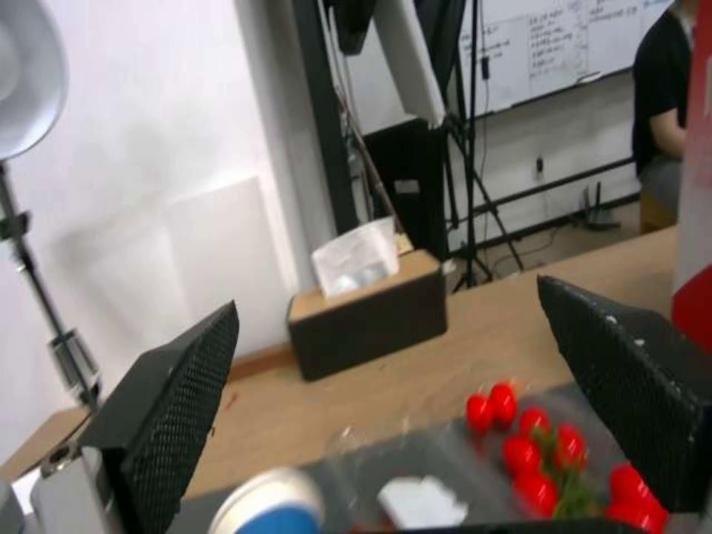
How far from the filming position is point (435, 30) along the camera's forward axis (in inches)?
40.51

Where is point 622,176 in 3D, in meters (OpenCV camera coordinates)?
(1.950, -0.518, 2.577)

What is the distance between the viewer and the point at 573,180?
2580 mm

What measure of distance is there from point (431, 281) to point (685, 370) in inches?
17.28

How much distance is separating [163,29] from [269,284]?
317 millimetres

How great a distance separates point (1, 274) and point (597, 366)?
830 mm

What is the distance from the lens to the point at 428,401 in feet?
1.27

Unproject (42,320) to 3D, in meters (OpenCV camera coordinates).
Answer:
(-0.541, 0.063, 0.616)

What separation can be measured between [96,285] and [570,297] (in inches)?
28.21

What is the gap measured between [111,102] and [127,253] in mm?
180

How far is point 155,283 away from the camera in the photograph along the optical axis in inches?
24.01

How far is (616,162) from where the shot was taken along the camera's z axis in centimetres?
253.9

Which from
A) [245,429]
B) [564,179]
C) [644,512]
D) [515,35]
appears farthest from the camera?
[564,179]

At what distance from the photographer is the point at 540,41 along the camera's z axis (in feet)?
7.06

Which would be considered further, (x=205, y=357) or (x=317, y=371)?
(x=317, y=371)

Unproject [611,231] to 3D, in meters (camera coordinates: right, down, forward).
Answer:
(1.743, -0.203, 2.408)

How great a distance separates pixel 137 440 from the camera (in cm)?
7.1

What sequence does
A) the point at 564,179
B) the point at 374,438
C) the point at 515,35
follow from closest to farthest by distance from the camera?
1. the point at 374,438
2. the point at 515,35
3. the point at 564,179

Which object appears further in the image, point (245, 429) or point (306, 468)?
point (245, 429)

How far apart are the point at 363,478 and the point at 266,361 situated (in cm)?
28.9

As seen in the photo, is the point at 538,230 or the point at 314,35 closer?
the point at 314,35

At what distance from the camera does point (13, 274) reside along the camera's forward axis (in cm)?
59.8

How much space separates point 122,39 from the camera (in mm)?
516
